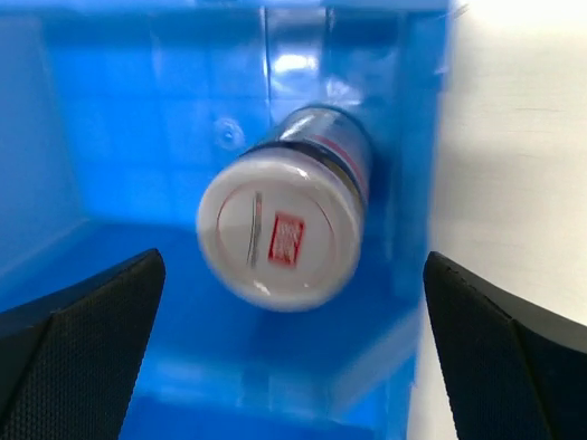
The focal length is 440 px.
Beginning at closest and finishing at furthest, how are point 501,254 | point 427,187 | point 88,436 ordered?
point 88,436 < point 427,187 < point 501,254

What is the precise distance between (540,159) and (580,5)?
0.237ft

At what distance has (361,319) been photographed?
0.654 ft

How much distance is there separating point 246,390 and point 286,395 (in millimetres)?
17

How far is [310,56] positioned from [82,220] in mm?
188

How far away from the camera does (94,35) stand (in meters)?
0.247

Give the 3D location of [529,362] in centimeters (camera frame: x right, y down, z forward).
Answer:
(4.2, 2.5, 7.6)

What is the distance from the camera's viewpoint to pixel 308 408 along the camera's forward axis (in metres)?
0.174

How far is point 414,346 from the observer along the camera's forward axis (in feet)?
0.702

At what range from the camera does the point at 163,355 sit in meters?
0.187

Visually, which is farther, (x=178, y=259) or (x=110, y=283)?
(x=178, y=259)

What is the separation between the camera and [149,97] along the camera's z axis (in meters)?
0.256

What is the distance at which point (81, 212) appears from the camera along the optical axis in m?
0.297

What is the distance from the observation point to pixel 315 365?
176mm

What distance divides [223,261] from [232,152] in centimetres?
10.2

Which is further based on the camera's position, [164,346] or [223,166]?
[223,166]

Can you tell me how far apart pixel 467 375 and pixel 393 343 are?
0.303 ft

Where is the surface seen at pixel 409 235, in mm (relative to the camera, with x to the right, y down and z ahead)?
(53, 7, 199)

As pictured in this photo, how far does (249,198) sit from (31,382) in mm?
90

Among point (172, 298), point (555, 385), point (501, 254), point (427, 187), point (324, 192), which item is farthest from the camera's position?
point (501, 254)

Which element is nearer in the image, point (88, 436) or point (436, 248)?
point (88, 436)

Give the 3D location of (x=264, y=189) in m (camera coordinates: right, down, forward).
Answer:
(-0.010, -0.011, 0.156)

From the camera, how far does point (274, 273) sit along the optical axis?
0.551ft
